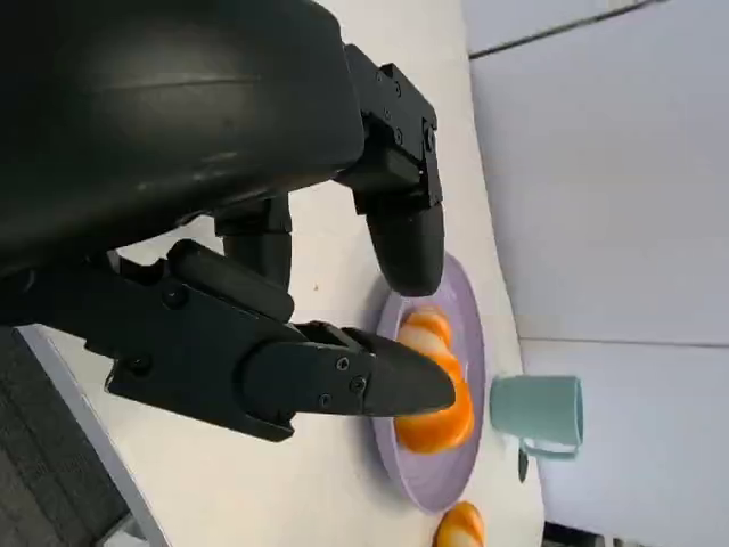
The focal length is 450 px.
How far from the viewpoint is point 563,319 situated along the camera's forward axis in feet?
2.025

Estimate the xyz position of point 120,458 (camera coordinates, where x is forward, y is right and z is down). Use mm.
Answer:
(159, -90, 66)

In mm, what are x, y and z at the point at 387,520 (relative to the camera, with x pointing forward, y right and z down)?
(318, 12, 176)

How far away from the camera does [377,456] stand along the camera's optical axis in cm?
31.2

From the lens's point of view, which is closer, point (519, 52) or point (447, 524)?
point (447, 524)

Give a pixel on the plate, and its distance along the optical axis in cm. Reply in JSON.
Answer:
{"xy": [439, 478], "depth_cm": 36.7}

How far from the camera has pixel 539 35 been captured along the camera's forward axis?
497mm

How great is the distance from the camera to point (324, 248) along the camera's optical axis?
27.6 cm

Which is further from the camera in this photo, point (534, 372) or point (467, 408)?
point (534, 372)

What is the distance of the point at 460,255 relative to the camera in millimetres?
476

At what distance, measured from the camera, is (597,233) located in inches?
21.52

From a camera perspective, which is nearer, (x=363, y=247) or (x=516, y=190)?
(x=363, y=247)

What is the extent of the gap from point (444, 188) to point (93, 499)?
0.876 metres

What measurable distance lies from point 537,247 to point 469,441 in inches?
11.61

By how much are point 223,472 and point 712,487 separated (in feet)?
2.278

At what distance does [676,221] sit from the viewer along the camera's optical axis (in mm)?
499

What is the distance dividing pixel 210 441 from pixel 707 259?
54.8cm

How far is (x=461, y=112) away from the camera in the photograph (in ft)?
1.631

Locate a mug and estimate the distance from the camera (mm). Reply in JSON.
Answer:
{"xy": [541, 413], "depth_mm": 496}
